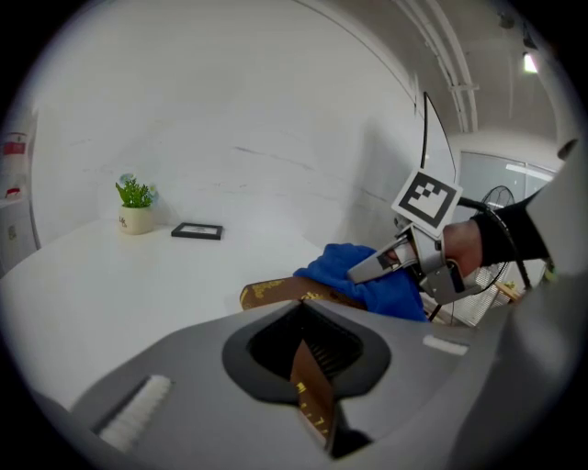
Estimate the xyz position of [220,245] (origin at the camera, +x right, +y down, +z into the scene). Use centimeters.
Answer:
(-21.6, 3.7, 36.5)

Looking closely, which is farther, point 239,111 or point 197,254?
point 239,111

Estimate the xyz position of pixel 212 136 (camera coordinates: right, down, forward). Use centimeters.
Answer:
(-28.5, -33.2, 37.6)

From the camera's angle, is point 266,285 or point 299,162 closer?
point 266,285

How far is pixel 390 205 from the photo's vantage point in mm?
924

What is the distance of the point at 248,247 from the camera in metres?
0.399

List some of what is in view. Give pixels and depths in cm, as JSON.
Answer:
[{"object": "cloth", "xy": [393, 295], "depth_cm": 14.4}, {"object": "book", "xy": [275, 289], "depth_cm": 17.8}]

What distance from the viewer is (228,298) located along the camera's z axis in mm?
196

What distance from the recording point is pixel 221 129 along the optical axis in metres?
0.382

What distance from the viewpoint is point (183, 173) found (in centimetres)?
37.3

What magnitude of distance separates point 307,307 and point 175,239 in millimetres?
418

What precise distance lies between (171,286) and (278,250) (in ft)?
0.994

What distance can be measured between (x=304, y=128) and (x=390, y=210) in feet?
2.883

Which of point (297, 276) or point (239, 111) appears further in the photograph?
point (239, 111)

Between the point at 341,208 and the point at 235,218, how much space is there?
0.524 m

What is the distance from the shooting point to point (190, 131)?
1.106 feet

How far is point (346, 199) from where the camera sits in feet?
2.339

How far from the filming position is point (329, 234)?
73.0 centimetres
